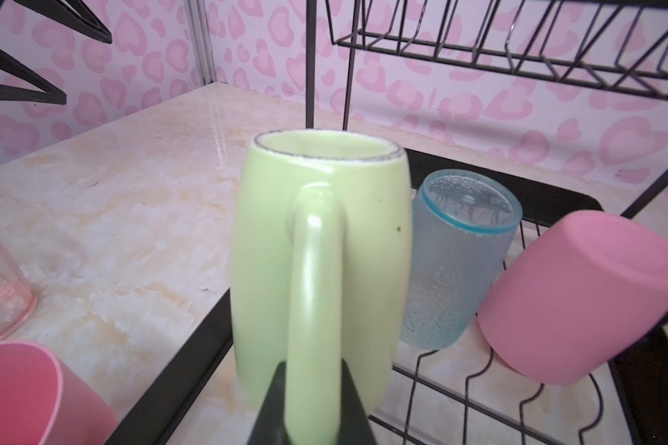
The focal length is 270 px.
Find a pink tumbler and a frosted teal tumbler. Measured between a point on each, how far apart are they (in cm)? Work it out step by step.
Pink tumbler: at (580, 299), depth ≈ 16.1 cm
Frosted teal tumbler: at (458, 264), depth ≈ 16.5 cm
Offset in the image plane ≈ 7.3 cm
Depth offset = 16.5 - 16.1 = 0.4 cm
Straight-line distance = √(offset in the image plane² + depth offset²) = √(7.3² + 0.4²) = 7.3 cm
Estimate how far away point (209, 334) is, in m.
0.19
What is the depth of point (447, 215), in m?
0.16
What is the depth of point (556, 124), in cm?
46.6
